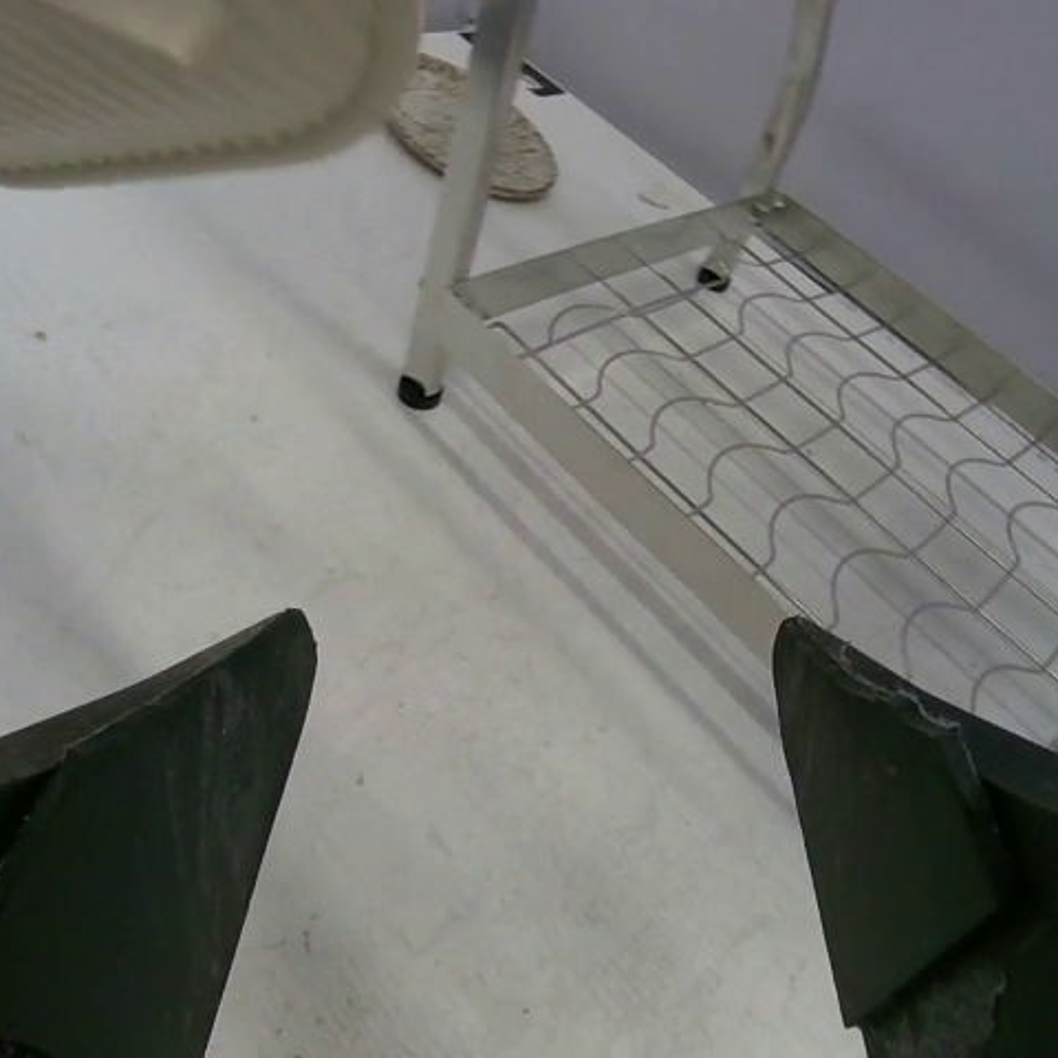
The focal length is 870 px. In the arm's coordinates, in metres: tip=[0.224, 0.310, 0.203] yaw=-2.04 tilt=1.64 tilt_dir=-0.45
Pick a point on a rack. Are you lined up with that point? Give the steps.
Rack: at (787, 424)
Going straight down, the gripper lands at: (402, 966)
Offset right in the image ≈ 0.185 m
Offset up in the image ≈ 0.323 m
Image right, in the arm's axes = (cos(yaw), sin(yaw)) = (cos(-2.04), sin(-2.04)) = (-0.452, -0.892)
Image up, in the arm's axes = (-sin(yaw), cos(yaw)) = (0.892, -0.452)
Move = offset right · image right + offset up · image up = 0.185 · (-0.452, -0.892) + 0.323 · (0.892, -0.452) = (0.204, -0.311) m
Target = tip + move = (0.224, 0.310) + (0.204, -0.311) = (0.428, -0.001) m
Distance to move = √(0.204² + (-0.311)²) = 0.372 m
Lined up (within 0.02 m)? 0.372 ≥ 0.02, so no
